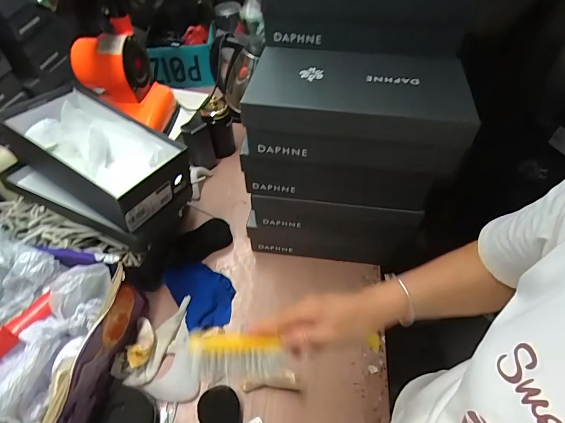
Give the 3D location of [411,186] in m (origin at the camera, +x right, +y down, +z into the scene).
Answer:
(0.199, -0.039, 0.530)

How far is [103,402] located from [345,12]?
68.4 cm

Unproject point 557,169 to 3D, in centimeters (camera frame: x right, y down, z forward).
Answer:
(75.1, -11.5, 93.6)

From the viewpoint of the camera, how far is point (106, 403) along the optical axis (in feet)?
1.782

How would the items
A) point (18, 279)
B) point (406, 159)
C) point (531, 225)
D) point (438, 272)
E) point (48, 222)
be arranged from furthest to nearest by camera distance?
point (48, 222), point (18, 279), point (406, 159), point (438, 272), point (531, 225)

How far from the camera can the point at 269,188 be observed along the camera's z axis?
0.578 metres

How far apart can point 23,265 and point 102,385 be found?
0.227 meters

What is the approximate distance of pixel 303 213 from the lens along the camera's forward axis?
0.618 metres

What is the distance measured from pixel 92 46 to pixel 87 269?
1.486ft

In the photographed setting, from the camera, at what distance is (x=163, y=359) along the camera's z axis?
607mm

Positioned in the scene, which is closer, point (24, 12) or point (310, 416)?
point (310, 416)

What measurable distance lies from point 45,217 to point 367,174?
570 mm

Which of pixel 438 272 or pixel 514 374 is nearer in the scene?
pixel 514 374

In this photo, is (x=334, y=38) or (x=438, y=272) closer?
(x=438, y=272)

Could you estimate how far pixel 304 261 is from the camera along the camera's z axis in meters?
0.740

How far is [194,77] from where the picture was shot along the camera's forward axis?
42.92 inches

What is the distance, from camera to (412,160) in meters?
0.483

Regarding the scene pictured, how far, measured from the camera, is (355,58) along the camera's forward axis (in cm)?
54.3

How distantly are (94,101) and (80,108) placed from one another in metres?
0.049

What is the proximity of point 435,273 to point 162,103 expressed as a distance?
71.3 cm

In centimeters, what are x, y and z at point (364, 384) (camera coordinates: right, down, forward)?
(13.9, 29.3, 58.1)

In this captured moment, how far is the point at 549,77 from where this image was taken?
2.883ft

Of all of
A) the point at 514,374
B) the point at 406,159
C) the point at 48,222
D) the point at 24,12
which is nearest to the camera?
the point at 514,374
